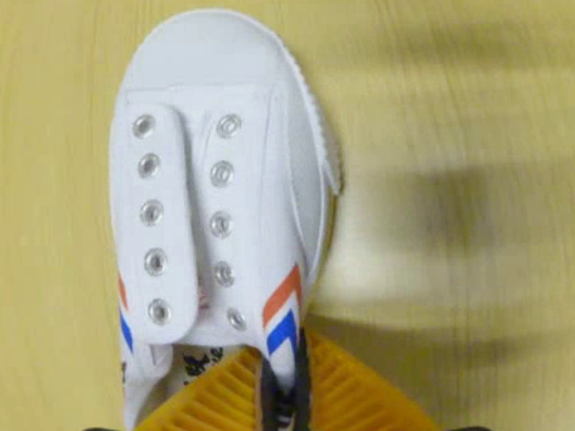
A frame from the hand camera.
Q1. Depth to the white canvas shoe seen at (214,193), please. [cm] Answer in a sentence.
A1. The distance between the lens and the white canvas shoe seen at (214,193) is 13.6 cm.

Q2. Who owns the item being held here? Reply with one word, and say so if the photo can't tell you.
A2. Unknown

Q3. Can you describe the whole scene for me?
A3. A white shoe without laces, with red and blue stripes on its sides, is seen from above over a light wood-grain surface. Orange ribbed gripper fingers reach in from the bottom edge at the shoe's heel end. Soft shadows fall on the surface to the right.

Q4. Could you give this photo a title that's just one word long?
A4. Sneaker

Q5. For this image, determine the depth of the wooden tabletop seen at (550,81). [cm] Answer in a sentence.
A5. Seen from the camera, the wooden tabletop seen at (550,81) lies at a depth of 13.9 cm.

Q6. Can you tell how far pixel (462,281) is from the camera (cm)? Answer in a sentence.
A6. In this image, the depth of pixel (462,281) is roughly 14.2 cm.

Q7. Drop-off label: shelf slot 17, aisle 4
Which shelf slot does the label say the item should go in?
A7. The label says it should go in shelf slot 17.

